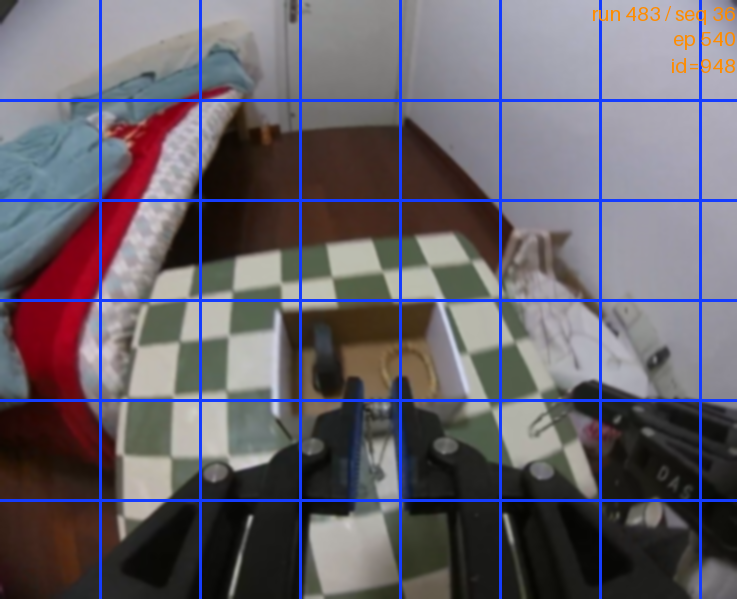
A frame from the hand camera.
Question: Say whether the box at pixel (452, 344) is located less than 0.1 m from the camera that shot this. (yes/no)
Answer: No

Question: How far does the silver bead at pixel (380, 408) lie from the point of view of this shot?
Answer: 0.13 m

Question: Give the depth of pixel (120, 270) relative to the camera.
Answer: 0.43 m

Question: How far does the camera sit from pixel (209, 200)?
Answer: 1.40 m

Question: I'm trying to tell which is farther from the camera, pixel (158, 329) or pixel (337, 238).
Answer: Pixel (337, 238)

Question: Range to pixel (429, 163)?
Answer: 1.74 m

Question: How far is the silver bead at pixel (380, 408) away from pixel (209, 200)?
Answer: 1.61 m

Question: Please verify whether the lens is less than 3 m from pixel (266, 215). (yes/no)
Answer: Yes

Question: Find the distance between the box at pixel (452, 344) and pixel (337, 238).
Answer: 0.98 m

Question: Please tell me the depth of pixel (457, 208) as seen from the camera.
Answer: 1.42 m

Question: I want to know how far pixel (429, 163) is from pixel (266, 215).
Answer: 1.03 m

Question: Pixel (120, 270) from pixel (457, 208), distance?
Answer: 1.38 m

